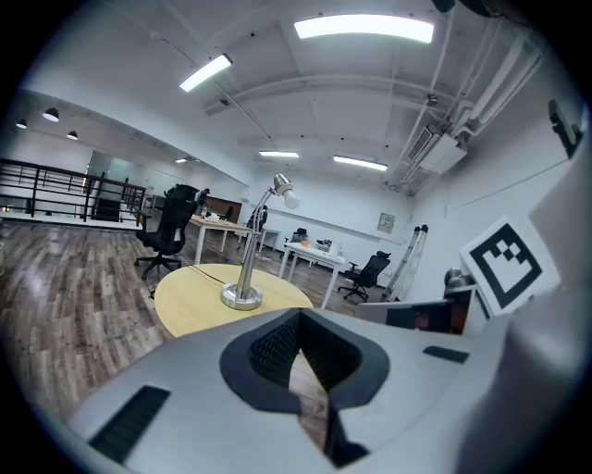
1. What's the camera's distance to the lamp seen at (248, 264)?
Somewhere near 45.2 centimetres.
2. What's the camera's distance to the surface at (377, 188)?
Somewhere near 392.9 centimetres.
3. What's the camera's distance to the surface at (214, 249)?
Somewhere near 306.4 centimetres.
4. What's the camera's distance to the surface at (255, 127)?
Somewhere near 322.5 centimetres.
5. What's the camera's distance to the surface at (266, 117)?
Somewhere near 280.4 centimetres.
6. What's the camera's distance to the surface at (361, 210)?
Somewhere near 409.2 centimetres.
